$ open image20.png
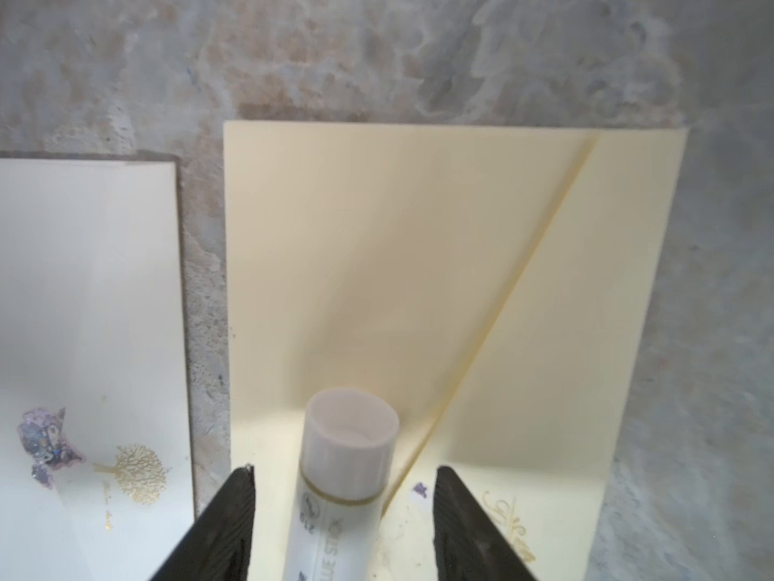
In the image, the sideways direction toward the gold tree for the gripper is left.
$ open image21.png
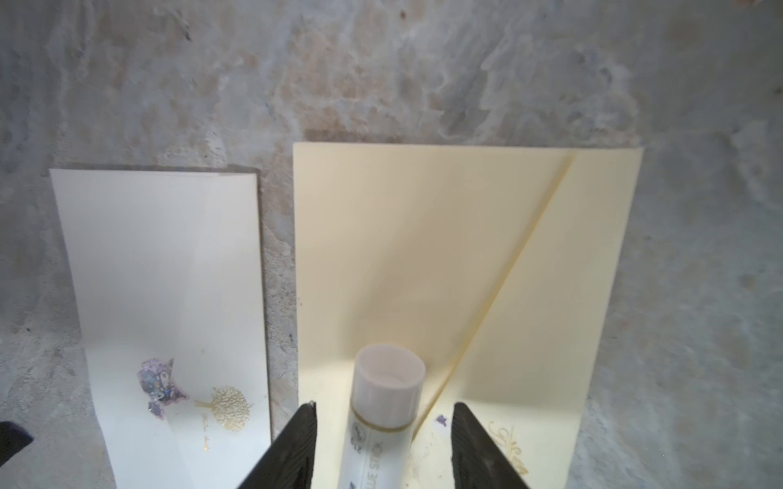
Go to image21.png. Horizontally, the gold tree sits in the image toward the left.
